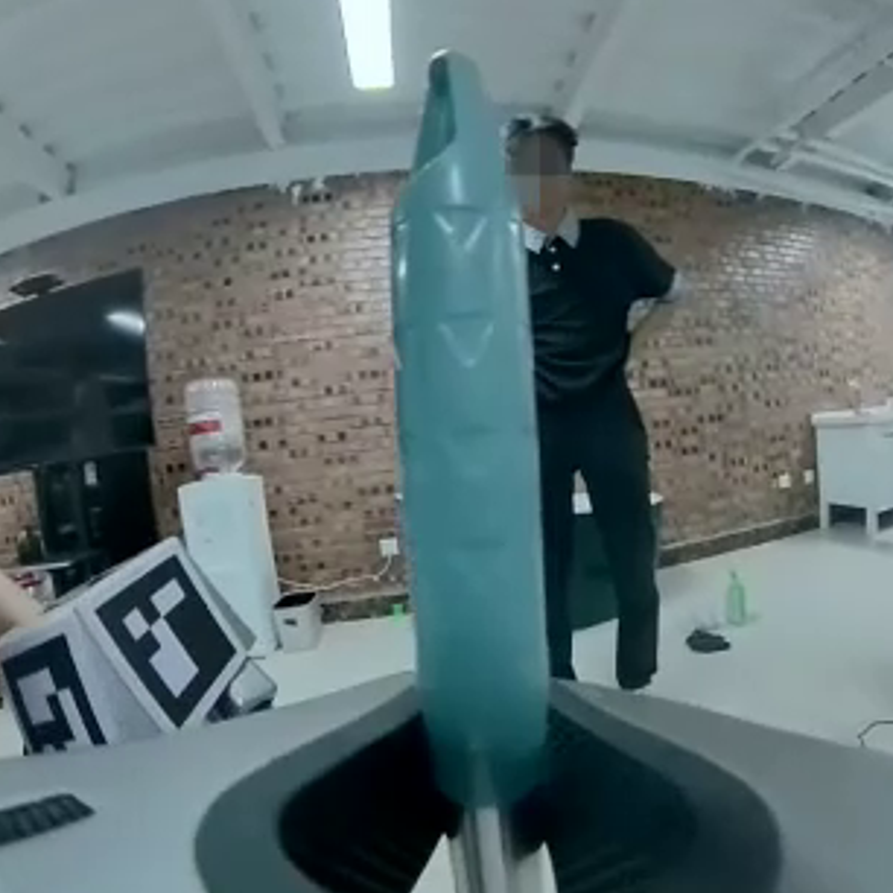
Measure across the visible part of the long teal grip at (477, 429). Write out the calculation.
Physical size ≈ 2.4 cm
Opposite edges: (401, 433), (535, 427)
Size in the image = √((535 − 401)² + (433 − 427)²) = 134 px
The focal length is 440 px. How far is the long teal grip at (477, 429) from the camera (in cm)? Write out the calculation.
Depth = focal length × physical size / size in the image = 440 × 2.4 / 134 = 7.9 cm
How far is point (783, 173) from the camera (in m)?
2.629
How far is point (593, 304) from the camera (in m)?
1.060
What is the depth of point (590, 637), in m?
1.802
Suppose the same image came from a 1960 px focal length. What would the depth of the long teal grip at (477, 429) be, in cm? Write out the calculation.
Depth = focal length × physical size / size in the image = 1960 × 2.4 / 134 = 35.1 cm
